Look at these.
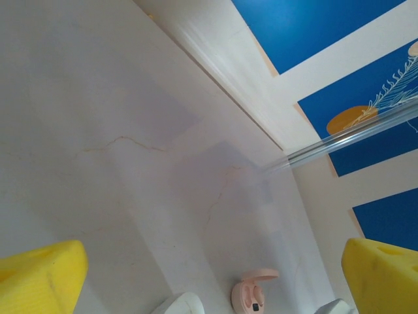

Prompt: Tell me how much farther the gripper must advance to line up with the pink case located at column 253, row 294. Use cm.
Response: About 14.8 cm.

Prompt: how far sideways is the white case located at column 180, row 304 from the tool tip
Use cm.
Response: 2.6 cm left.

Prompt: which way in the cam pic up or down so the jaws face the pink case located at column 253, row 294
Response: Down.

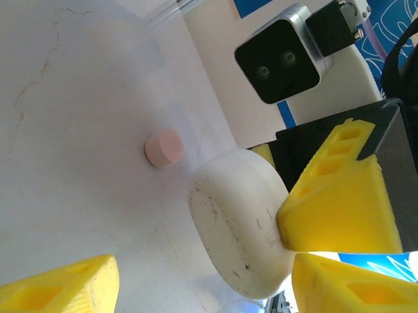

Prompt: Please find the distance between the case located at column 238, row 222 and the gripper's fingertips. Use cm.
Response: About 2.0 cm.

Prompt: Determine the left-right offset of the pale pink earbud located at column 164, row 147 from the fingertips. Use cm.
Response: 4.4 cm left.

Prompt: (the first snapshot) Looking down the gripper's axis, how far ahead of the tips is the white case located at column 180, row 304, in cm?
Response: About 6.6 cm.

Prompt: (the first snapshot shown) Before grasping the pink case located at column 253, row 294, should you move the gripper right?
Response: Yes.

